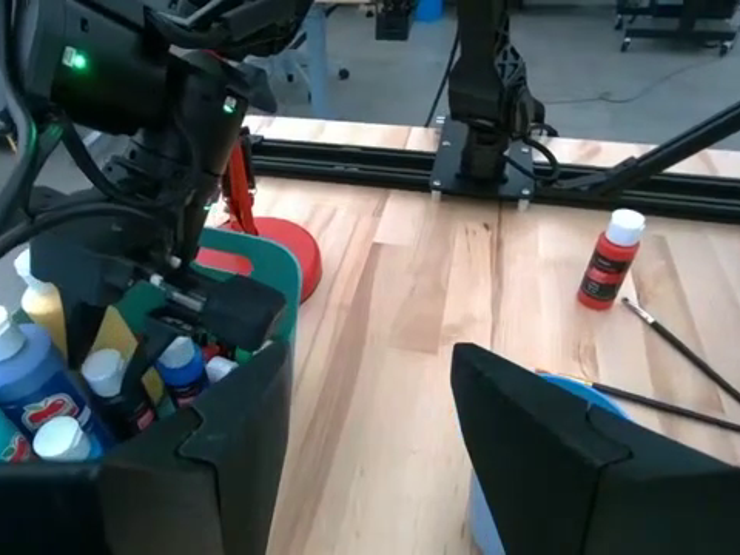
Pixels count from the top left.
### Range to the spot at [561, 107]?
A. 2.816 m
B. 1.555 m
A

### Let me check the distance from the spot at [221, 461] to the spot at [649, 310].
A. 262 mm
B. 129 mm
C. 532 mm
C

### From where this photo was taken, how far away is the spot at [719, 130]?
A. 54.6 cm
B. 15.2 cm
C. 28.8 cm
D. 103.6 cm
A

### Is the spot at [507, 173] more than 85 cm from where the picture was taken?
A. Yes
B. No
B

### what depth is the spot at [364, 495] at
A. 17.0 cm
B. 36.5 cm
B

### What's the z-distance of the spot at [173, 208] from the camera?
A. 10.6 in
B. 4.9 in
A

